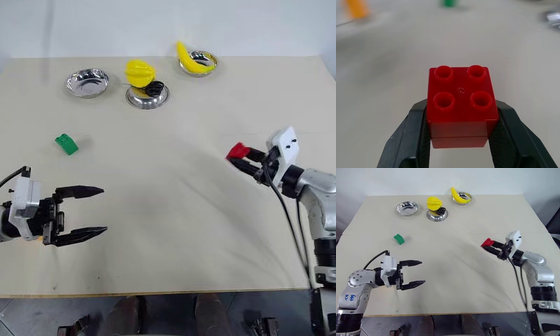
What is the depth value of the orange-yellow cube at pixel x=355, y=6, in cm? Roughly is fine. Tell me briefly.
37 cm, roughly.

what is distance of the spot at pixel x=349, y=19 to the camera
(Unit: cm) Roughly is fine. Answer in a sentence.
Its depth is about 38 cm.

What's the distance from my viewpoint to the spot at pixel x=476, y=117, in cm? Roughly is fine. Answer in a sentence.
It's 7 cm away.

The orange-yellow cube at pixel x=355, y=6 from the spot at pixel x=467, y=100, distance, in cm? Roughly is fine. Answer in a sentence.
It comes to 40 cm.

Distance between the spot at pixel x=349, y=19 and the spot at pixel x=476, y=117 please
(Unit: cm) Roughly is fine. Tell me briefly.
Close to 42 cm.

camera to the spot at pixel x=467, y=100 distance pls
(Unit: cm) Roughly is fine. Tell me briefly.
Roughly 8 cm.

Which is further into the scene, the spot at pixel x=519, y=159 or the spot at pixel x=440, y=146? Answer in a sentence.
The spot at pixel x=440, y=146 sits farther back.

